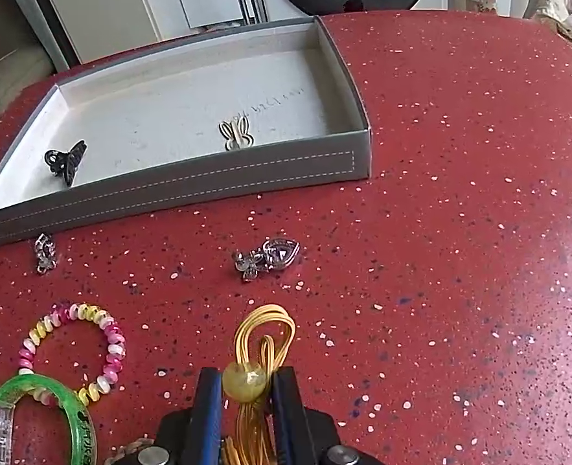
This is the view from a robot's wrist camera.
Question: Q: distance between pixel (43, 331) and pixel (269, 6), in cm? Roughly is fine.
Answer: roughly 124 centimeters

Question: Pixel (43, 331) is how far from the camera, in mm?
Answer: Estimated at 197 millimeters.

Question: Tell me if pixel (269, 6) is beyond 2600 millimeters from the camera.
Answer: No.

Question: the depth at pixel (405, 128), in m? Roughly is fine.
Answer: Estimated at 0.27 meters.

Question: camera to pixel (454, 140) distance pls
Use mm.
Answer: Approximately 260 millimeters.

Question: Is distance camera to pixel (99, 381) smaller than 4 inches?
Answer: No.

